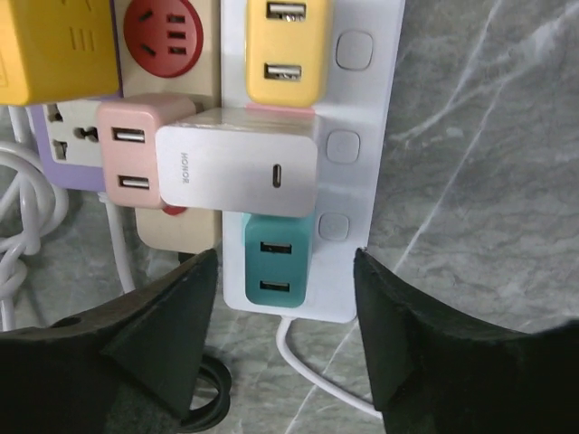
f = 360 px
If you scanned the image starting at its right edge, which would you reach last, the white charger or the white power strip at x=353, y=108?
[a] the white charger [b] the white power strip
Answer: [a]
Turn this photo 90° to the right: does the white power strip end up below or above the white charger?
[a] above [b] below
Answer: [b]
